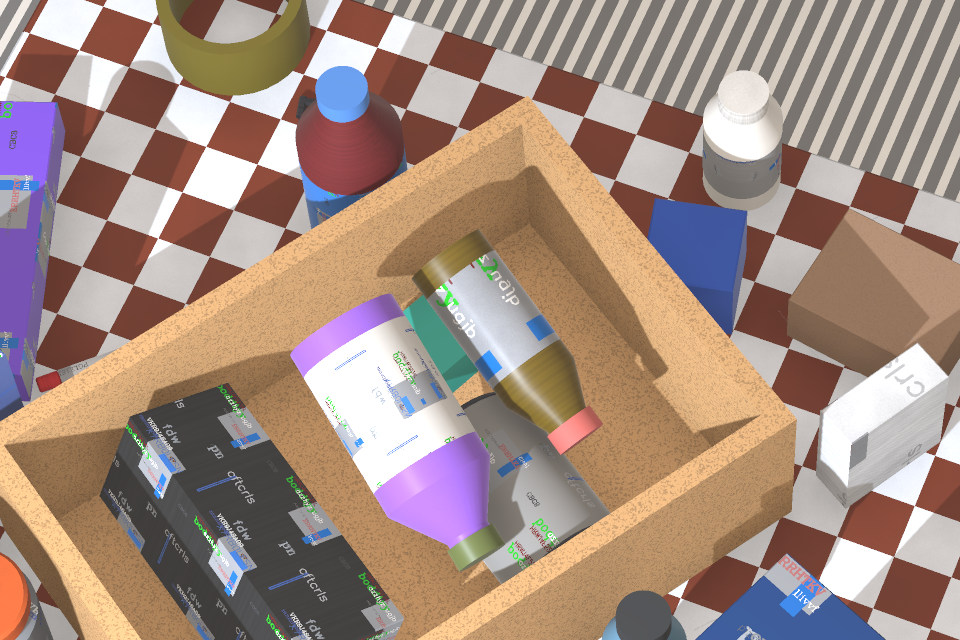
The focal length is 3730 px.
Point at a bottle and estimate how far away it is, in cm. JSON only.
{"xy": [742, 143], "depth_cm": 220.2}
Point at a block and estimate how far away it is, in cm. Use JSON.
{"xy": [703, 252], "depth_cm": 219.1}
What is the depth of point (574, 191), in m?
2.15
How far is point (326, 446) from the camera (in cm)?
220.2
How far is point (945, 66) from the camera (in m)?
3.05
